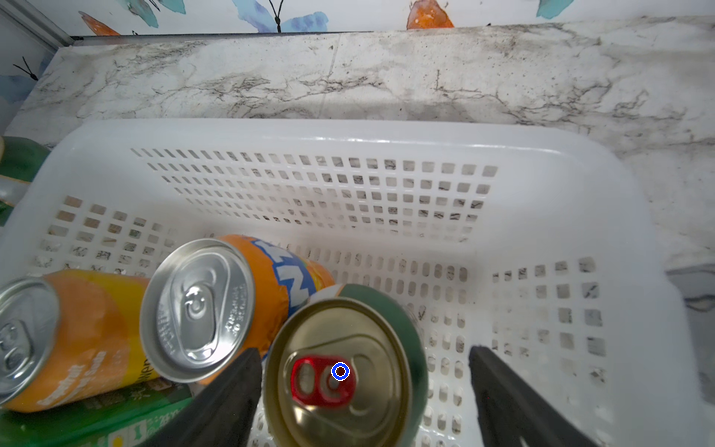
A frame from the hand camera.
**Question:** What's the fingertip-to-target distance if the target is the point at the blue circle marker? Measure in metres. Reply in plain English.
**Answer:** My estimate: 0.014 m.

